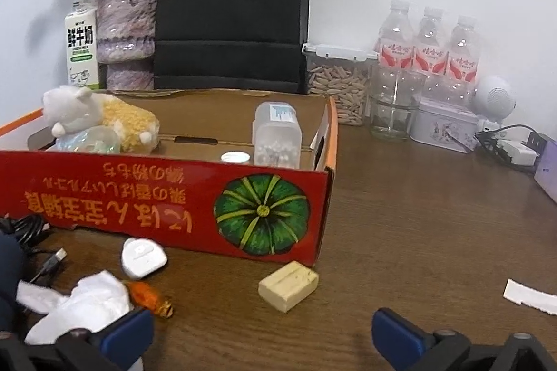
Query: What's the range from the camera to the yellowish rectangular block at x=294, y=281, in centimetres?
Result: I'd say 20.8 centimetres.
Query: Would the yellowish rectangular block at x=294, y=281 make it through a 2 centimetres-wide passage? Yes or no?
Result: No
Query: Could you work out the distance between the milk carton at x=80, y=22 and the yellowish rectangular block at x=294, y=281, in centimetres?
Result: I get 67.8 centimetres.
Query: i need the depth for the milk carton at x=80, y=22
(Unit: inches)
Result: The depth is 21.6 inches.
